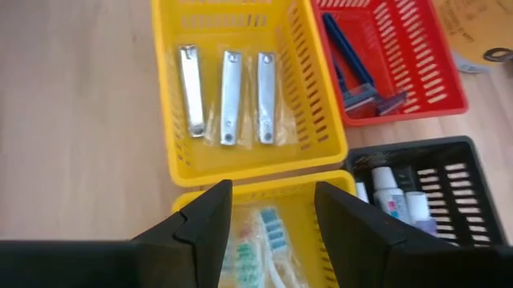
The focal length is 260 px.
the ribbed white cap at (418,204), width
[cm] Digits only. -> 1.7
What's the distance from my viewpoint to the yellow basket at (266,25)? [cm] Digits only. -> 23.7
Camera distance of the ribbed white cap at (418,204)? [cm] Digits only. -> 20.7
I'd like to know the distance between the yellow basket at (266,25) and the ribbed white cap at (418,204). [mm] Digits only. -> 200
